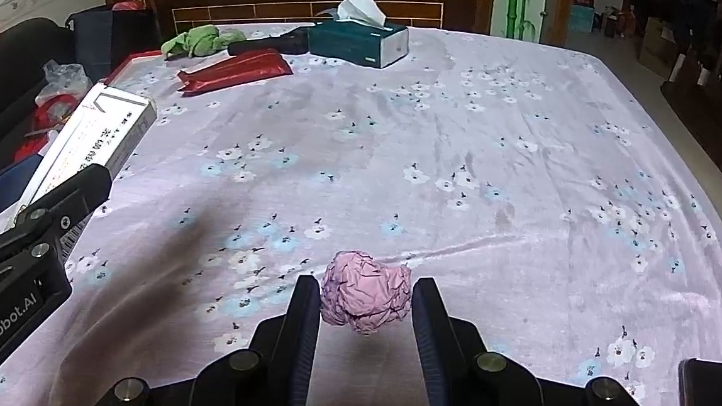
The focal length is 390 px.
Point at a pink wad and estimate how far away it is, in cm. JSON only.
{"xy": [364, 294], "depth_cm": 11.4}
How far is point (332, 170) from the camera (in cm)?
37.6
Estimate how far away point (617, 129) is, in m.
0.442
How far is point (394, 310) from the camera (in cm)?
12.0
